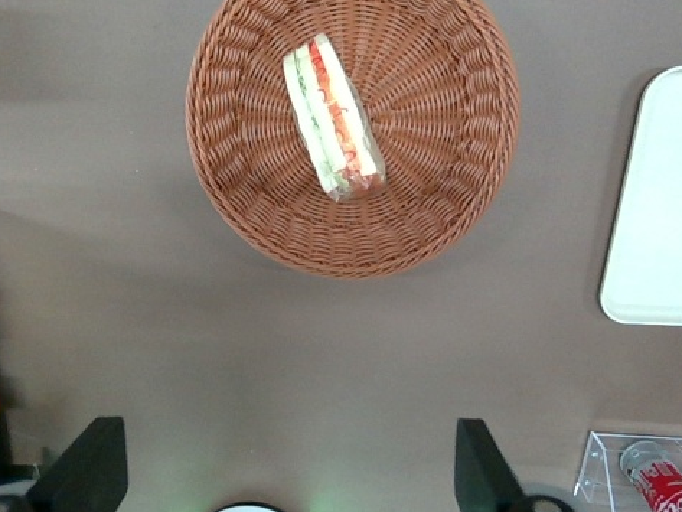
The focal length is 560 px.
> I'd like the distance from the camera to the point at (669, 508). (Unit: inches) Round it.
Approximately 24 inches.
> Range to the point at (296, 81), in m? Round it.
0.48 metres.
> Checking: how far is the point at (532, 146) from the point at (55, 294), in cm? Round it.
I get 53 centimetres.
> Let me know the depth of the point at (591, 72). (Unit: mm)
The camera is 528 millimetres from the point at (591, 72).
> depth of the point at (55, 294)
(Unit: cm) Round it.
The point at (55, 294) sits about 61 centimetres away.
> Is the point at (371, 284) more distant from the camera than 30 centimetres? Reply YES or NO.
YES.
